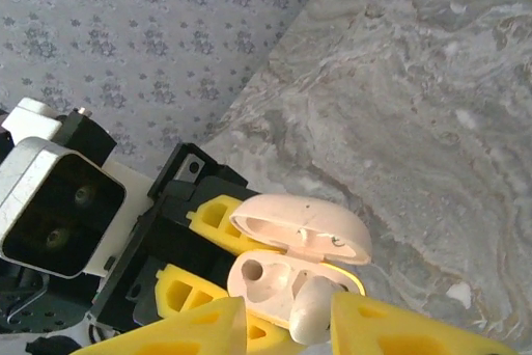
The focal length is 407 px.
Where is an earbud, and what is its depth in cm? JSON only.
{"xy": [314, 311], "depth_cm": 12.7}
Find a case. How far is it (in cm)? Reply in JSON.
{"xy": [268, 279], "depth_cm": 14.8}
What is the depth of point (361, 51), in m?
0.588
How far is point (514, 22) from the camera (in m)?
0.442
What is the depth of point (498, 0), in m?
0.475
